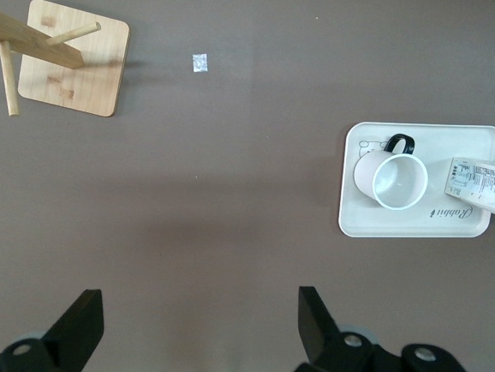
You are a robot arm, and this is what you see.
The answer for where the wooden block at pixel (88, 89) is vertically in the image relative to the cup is up.
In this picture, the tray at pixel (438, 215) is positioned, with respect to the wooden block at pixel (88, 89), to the right.
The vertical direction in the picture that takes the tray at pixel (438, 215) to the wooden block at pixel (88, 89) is up.
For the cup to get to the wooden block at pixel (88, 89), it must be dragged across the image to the left.
